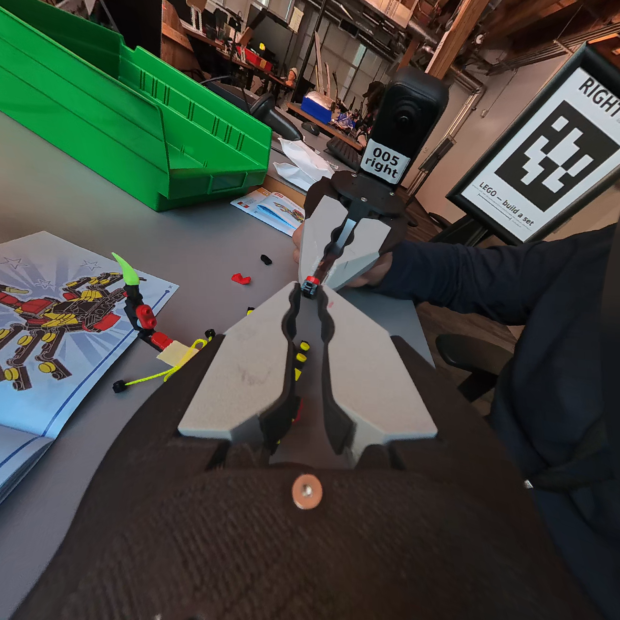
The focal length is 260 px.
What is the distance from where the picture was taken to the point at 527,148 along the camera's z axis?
1.841 feet

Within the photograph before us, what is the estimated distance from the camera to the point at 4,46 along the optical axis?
0.24m

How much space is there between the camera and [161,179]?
25.9 cm

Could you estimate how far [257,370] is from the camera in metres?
0.08

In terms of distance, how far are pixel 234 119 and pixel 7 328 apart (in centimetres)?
39.9

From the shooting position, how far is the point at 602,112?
19.81 inches

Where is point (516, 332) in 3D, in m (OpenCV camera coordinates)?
(2.202, 0.243, 2.778)

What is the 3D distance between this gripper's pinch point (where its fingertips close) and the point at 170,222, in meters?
0.22

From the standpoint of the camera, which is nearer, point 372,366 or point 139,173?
point 372,366

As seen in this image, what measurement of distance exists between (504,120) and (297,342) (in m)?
6.16

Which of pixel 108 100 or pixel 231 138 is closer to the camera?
pixel 108 100

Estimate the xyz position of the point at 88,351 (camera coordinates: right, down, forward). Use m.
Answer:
(-0.129, 0.024, 0.152)

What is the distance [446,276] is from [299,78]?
4.30 m

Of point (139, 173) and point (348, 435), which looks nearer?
point (348, 435)

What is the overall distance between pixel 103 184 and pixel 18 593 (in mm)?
328

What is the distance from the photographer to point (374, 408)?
2.73 inches

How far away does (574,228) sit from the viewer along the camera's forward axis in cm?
416.3

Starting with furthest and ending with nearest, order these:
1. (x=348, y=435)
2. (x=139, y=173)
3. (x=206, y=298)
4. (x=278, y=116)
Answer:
(x=278, y=116)
(x=139, y=173)
(x=206, y=298)
(x=348, y=435)

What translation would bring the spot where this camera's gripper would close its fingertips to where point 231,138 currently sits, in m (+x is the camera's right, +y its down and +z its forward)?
(-0.123, -0.255, 0.256)

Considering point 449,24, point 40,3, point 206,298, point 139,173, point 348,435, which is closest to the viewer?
point 348,435

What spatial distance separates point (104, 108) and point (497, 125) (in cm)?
620.2

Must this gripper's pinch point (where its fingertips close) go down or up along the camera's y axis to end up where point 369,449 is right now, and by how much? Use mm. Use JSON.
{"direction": "down", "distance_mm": 47}

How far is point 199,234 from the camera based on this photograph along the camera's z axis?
0.30m

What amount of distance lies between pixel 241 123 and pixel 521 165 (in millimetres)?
604

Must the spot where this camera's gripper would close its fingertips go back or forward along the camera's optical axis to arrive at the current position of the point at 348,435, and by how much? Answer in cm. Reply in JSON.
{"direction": "back", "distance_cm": 8.1}

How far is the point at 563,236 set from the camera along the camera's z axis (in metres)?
4.33

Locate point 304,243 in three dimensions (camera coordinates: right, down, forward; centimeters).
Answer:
(-0.4, -4.7, 18.3)
